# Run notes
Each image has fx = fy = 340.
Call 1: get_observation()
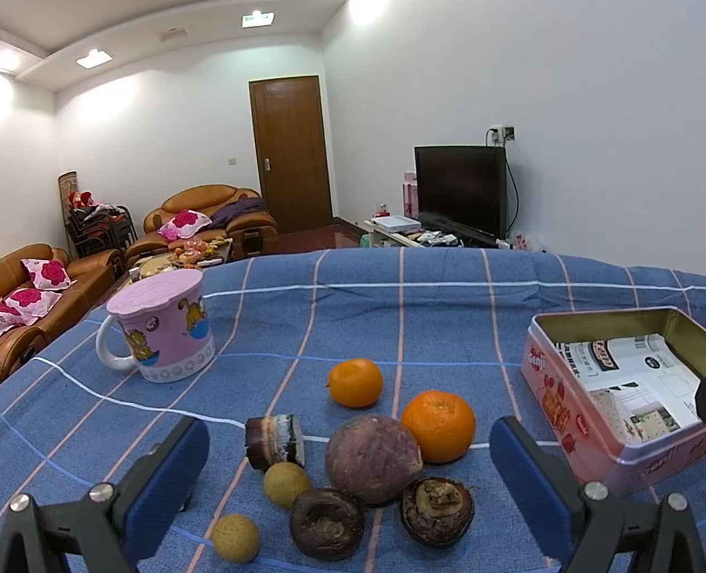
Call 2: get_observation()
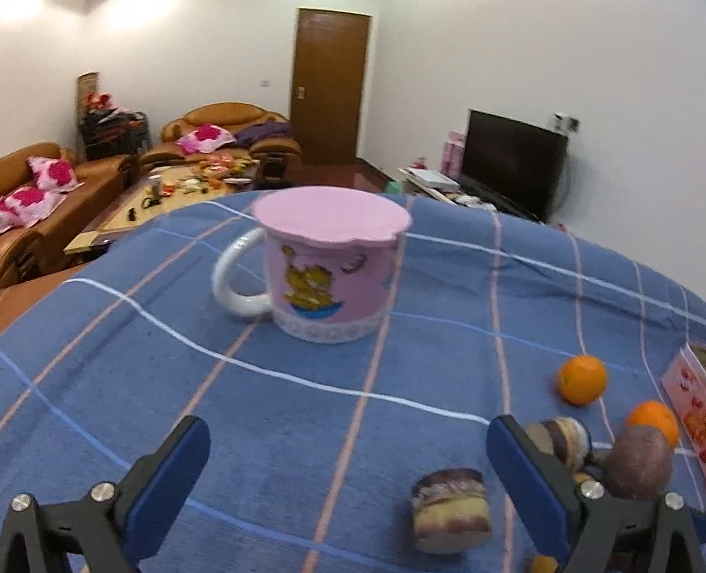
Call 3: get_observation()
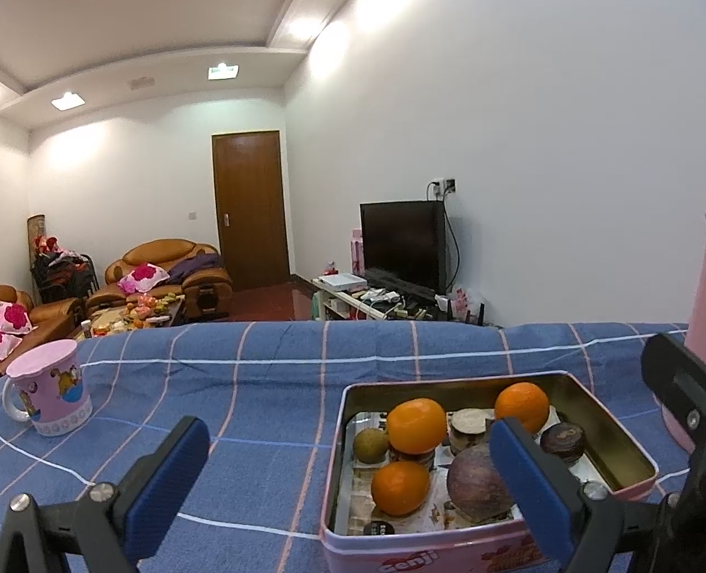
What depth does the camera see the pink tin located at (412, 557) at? 0.4 ft
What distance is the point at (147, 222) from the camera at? 11.9 ft
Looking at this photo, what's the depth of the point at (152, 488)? 0.2 ft
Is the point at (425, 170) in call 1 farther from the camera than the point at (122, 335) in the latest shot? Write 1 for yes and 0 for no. 1
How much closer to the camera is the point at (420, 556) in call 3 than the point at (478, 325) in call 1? 0.6 ft
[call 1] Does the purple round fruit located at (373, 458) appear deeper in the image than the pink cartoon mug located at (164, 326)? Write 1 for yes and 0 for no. 0
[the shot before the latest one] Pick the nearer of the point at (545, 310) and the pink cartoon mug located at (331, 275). the pink cartoon mug located at (331, 275)
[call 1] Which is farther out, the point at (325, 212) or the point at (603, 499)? the point at (325, 212)
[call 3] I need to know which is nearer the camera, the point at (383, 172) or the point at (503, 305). the point at (503, 305)
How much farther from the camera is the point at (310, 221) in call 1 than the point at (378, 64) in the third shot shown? 8.2 ft
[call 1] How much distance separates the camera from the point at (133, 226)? 11.5 ft
